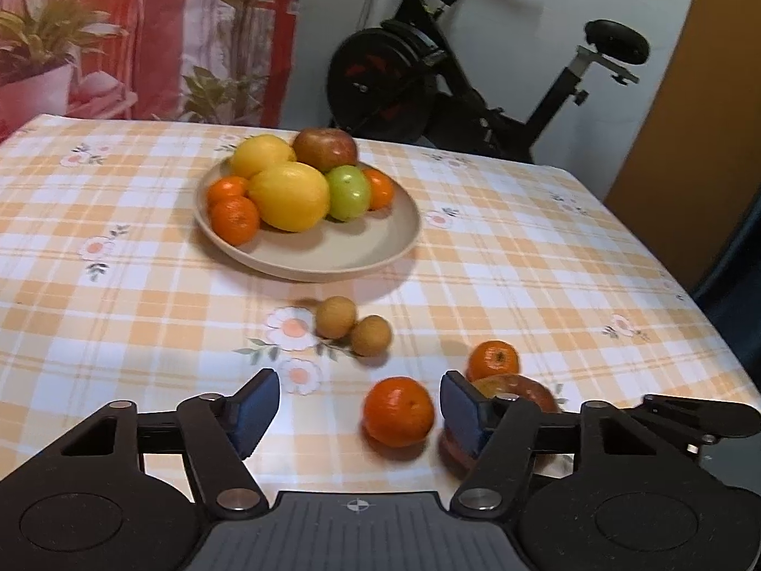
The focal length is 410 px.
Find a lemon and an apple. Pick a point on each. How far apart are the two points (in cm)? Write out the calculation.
Lemon: at (292, 195), depth ≈ 30.5 cm
Apple: at (323, 148), depth ≈ 36.1 cm
Offset across the image ≈ 5.9 cm
Depth offset = 36.1 − 30.5 = 5.6 cm
Distance = √(offset across the image² + depth offset²) = √(5.9² + 5.6²) = 8.1 cm
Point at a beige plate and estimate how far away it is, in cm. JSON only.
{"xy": [329, 252], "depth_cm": 33.2}
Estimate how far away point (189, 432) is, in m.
0.08
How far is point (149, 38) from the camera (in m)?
0.59
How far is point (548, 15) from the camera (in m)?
1.12
